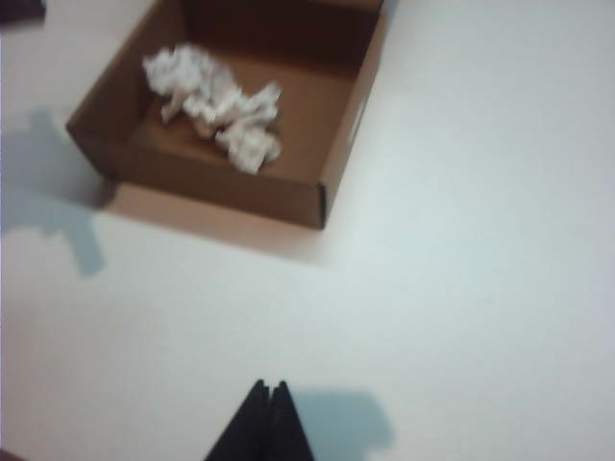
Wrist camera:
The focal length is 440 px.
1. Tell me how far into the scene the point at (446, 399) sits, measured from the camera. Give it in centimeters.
28.3 cm
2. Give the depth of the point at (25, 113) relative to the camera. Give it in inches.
16.5 in
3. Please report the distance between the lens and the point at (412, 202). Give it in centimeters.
35.4 cm
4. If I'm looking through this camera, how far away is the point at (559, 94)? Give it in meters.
0.397 m
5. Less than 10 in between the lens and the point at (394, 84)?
no
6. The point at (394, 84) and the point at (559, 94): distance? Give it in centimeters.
14.8 cm
